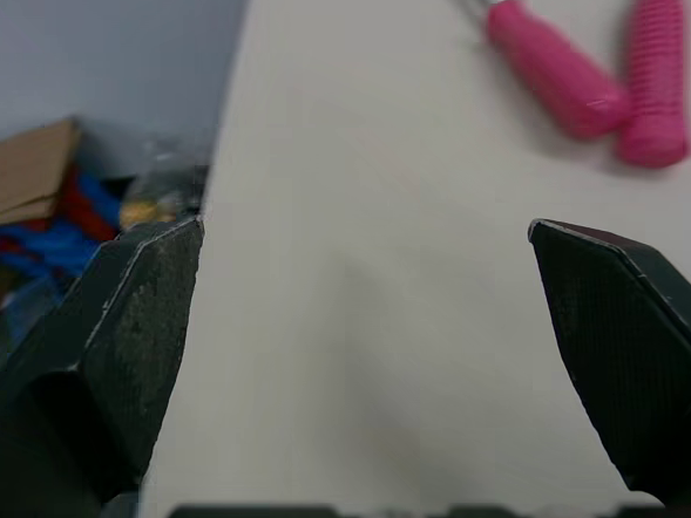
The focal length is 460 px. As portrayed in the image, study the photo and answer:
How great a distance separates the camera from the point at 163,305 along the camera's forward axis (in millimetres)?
74

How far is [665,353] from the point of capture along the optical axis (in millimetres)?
59

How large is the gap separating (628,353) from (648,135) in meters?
0.157

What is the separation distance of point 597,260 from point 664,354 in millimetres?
19

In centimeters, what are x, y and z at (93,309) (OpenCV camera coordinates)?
(-3.3, 0.7, 5.9)

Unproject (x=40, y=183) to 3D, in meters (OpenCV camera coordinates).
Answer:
(-0.575, -0.143, 0.853)

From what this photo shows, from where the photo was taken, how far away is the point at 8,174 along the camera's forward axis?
884 millimetres

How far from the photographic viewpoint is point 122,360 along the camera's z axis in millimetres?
60

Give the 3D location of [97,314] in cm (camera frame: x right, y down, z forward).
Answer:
(-3.2, 0.7, 5.8)

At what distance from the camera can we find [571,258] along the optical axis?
0.082m

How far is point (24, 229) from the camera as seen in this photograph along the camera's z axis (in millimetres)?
891

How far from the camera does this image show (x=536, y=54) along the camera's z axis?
0.218 metres

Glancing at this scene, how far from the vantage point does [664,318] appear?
0.060 m

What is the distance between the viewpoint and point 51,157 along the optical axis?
0.874m
